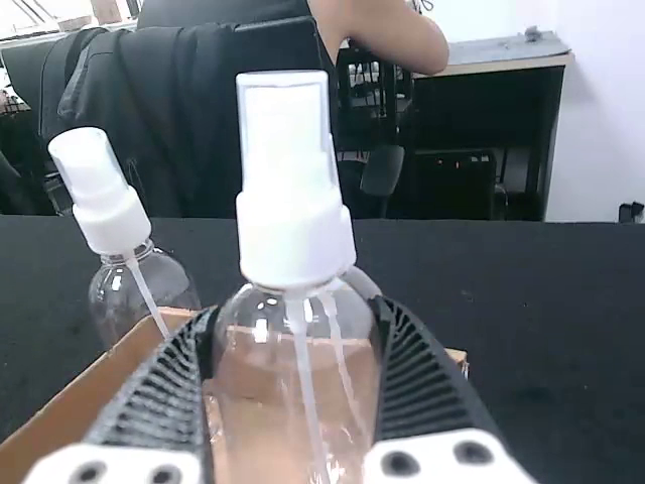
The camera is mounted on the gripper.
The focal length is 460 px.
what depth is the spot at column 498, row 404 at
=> It's 21 centimeters away.
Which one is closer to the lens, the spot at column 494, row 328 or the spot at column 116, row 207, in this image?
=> The spot at column 116, row 207 is the nearer one.
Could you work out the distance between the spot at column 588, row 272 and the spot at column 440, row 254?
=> Just about 9 centimeters.
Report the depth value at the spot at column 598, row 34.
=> Approximately 148 centimeters.
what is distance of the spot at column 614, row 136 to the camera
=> The spot at column 614, row 136 sits about 157 centimeters away.
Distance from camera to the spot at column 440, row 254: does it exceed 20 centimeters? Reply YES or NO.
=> YES
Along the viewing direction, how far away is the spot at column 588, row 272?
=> Its depth is about 28 centimeters.
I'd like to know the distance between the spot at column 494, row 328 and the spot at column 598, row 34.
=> Estimated: 164 centimeters.
